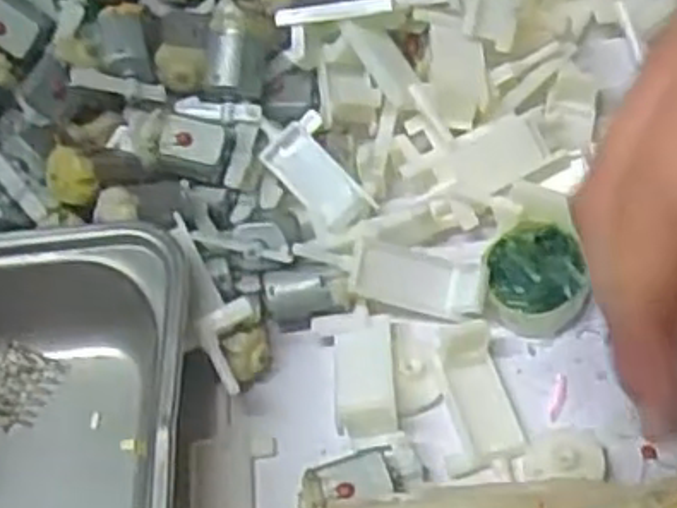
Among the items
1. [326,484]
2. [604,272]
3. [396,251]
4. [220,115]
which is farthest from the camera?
[220,115]

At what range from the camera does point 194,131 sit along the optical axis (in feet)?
1.094

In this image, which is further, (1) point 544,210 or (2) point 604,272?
(1) point 544,210

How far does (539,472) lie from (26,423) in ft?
0.518

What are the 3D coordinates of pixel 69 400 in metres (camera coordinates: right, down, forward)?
(-0.083, 0.046, 0.323)

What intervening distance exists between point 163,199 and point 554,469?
5.74 inches

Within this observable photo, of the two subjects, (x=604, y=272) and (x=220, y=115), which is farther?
(x=220, y=115)

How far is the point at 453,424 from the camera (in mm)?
304

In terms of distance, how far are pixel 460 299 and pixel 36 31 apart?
0.573 feet

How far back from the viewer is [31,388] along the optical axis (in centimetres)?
32.6

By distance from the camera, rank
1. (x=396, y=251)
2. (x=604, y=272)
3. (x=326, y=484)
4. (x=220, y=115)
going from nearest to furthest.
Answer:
(x=604, y=272), (x=326, y=484), (x=396, y=251), (x=220, y=115)

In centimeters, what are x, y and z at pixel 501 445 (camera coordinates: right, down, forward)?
(4.8, 5.7, 29.8)

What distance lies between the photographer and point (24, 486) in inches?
12.27

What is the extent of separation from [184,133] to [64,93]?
0.161 feet

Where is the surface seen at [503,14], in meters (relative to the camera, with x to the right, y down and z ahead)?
(0.054, -0.079, 0.333)

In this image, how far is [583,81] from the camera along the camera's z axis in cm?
34.8

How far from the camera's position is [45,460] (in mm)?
315

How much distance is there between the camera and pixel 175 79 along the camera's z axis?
0.355m

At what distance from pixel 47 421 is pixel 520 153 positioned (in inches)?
6.74

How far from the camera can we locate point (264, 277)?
1.046 feet

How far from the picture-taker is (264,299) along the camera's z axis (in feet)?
1.047

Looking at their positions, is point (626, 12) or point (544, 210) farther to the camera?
point (626, 12)

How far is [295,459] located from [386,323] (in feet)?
0.165
